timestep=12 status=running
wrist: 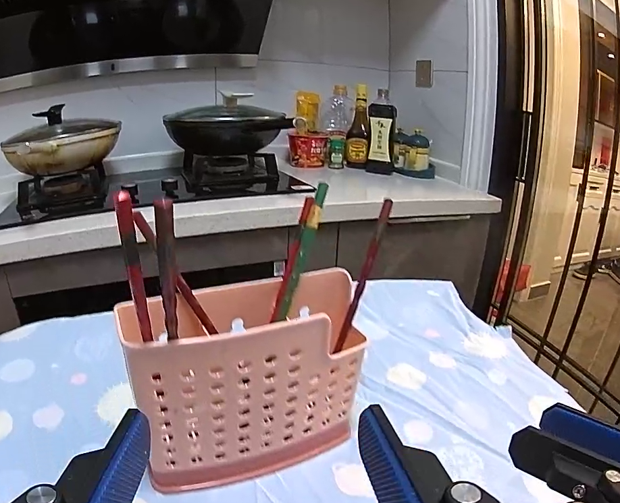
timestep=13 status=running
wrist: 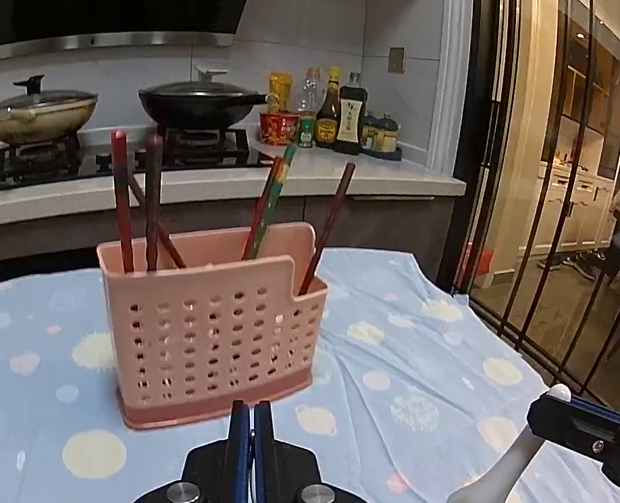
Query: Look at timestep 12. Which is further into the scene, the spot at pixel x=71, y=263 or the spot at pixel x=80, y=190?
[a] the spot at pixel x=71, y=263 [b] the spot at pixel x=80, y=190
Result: [b] the spot at pixel x=80, y=190
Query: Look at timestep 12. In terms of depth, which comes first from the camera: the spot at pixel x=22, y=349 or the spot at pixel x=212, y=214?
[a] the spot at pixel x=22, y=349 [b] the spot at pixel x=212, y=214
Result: [a] the spot at pixel x=22, y=349
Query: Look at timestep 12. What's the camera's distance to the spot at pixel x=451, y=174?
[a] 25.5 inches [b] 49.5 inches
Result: [b] 49.5 inches
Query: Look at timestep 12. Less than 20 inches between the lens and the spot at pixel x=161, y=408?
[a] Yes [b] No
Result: [a] Yes
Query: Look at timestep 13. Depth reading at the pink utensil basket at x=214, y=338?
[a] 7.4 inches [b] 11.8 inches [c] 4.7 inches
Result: [b] 11.8 inches
